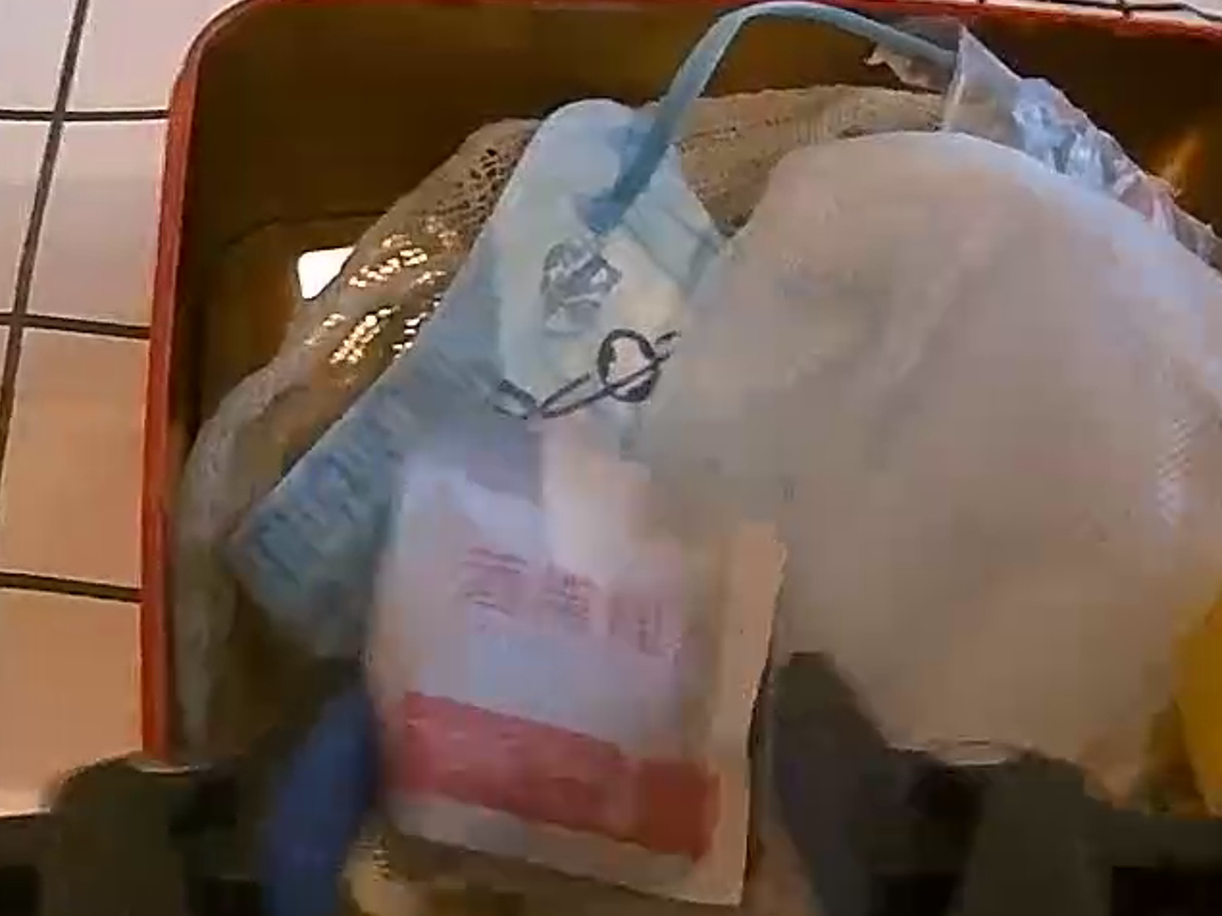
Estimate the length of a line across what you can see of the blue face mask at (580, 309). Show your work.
True size ≈ 3.1 cm
Edge pixels: (485, 226), (657, 376)
Size in pixels = √((657 − 485)² + (376 − 226)²) = 228 px
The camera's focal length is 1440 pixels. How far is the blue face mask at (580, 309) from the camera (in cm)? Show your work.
Depth = focal length × true size ÷ size in pixels = 1440 × 3.1 ÷ 228 = 19.6 cm
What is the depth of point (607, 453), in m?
0.174
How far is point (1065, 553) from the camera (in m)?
0.167
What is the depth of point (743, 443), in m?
0.175
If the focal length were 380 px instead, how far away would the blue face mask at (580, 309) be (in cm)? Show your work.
Depth = focal length × true size ÷ size in pixels = 380 × 3.1 ÷ 228 = 5.2 cm
